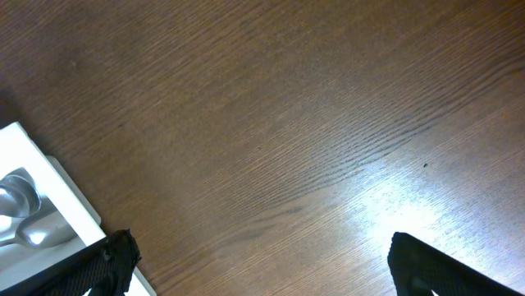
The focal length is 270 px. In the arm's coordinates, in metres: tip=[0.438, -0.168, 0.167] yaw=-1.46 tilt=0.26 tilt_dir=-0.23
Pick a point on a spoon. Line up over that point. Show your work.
Spoon: pixel (44, 230)
Where the gripper would land: (245, 150)
Error right in the image ≈ -0.190 m
Error up in the image ≈ -0.071 m
Image right, in the arm's axes = (cos(yaw), sin(yaw)) = (cos(-1.46), sin(-1.46)) = (0.111, -0.994)
Image up, in the arm's axes = (-sin(yaw), cos(yaw)) = (0.994, 0.111)
Move = error right × image right + error up × image up = -0.190 × (0.111, -0.994) + (-0.071) × (0.994, 0.111) = (-0.092, 0.181) m
Goal = tip + move = (0.438, -0.168) + (-0.092, 0.181) = (0.346, 0.013) m
Length of the move = √((-0.092)² + 0.181²) = 0.203 m
Lined up already (within 0.02 m)? 0.203 ≥ 0.02, so no
